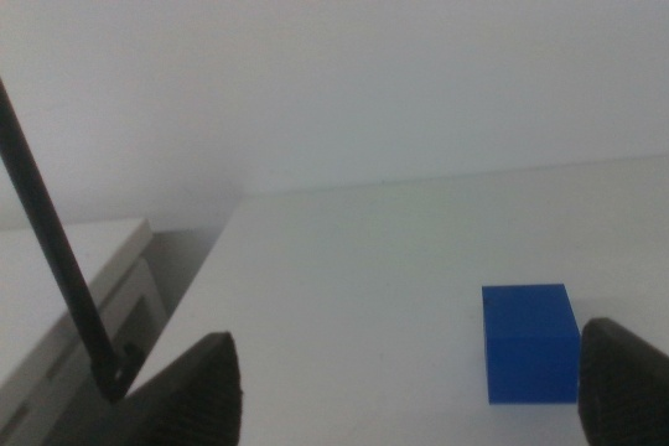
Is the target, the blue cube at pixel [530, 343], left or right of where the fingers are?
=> Right.
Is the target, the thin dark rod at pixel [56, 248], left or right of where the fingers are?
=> Left.
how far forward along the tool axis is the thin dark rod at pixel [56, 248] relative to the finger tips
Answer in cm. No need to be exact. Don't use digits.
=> Twenty-nine centimetres.
